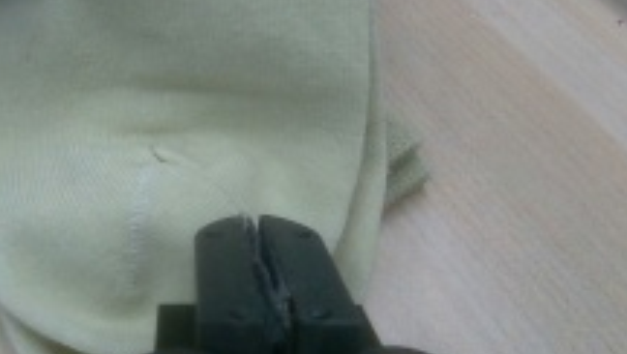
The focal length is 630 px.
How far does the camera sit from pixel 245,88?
102 millimeters

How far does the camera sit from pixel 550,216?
142 millimeters

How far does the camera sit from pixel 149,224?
92 millimeters

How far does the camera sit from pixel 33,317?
92 millimeters

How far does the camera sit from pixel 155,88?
101 millimeters

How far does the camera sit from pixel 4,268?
93 millimeters

